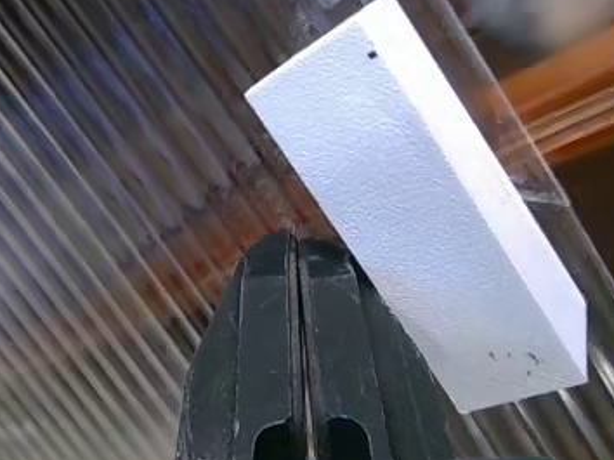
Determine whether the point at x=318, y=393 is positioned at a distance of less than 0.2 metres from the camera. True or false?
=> true
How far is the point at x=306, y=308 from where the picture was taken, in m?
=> about 0.088 metres
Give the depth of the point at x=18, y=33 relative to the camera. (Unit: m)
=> about 0.153 metres
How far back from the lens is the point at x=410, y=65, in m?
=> about 0.090 metres
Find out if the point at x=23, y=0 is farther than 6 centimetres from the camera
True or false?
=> true
